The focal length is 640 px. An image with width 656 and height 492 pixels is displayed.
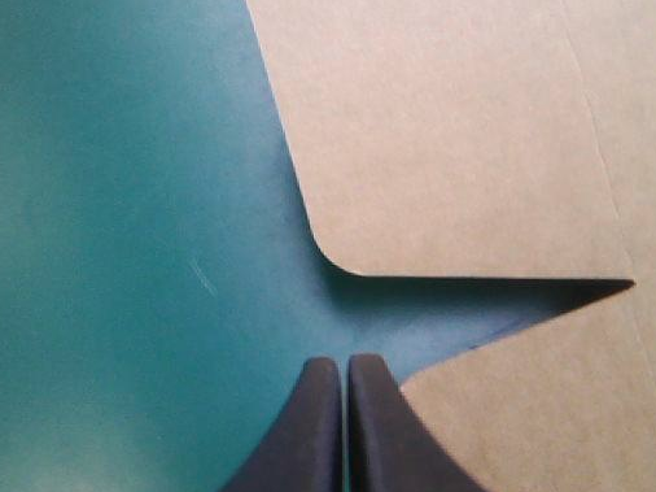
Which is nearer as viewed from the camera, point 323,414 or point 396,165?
point 323,414

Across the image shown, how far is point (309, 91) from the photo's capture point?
0.21m

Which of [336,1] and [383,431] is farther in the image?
[336,1]

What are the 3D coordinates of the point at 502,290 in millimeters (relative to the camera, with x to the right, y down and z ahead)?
(68, 17, 251)

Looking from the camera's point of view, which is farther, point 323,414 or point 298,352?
point 298,352

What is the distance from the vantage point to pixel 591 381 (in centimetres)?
20.7

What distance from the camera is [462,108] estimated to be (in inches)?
8.35

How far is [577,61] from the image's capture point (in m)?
0.21

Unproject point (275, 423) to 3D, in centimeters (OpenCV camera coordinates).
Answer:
(-0.7, 2.5, 9.2)

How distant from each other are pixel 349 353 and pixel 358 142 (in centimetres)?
8.4

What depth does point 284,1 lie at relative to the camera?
0.21m

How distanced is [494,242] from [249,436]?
11.4 centimetres

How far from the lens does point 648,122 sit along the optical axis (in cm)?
21.1

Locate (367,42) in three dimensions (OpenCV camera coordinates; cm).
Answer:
(1.3, -6.8, 21.2)

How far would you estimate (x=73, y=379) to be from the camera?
0.25 m

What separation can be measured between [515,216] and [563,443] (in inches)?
2.92

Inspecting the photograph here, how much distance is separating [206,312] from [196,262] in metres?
0.02

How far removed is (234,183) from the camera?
0.877 ft

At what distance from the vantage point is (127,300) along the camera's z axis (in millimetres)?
255

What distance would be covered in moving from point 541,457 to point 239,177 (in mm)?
155

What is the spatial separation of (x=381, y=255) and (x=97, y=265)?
12.0cm
